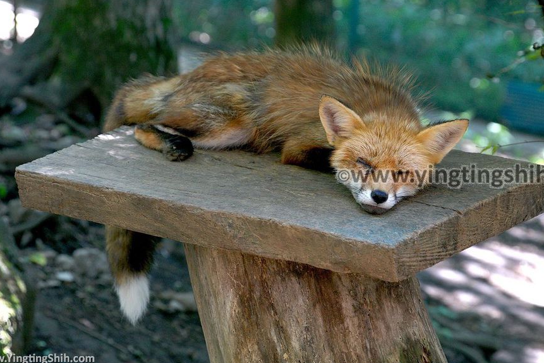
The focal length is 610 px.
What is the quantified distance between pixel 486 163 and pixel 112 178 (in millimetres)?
1601

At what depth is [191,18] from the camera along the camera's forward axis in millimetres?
10659

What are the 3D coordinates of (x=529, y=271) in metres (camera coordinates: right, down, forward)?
(2.44, 0.85, 5.79)

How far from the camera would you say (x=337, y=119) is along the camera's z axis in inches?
98.5

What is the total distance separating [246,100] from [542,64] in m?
7.69

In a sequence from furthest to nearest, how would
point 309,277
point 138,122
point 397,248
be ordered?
point 138,122, point 309,277, point 397,248

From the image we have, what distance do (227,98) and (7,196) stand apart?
90.8 inches

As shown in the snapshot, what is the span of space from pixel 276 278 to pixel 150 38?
311cm

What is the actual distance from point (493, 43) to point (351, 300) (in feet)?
26.7

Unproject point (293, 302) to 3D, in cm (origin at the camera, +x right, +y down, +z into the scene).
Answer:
(8, 47, 241)

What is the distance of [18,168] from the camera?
2.45 metres

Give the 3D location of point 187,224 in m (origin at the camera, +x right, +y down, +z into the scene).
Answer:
(-0.31, 0.16, 2.23)

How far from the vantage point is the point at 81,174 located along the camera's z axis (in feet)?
8.02

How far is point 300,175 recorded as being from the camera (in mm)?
2639

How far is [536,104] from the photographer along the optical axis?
346 inches

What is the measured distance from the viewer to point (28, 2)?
10008 mm

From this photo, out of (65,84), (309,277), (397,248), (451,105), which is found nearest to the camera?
(397,248)

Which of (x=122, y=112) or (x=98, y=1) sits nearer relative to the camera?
(x=122, y=112)

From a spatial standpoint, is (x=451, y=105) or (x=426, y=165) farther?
(x=451, y=105)

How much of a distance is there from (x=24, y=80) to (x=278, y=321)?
360 cm

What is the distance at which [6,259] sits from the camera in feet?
10.4

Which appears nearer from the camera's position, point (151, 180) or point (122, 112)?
point (151, 180)

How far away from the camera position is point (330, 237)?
1971 millimetres
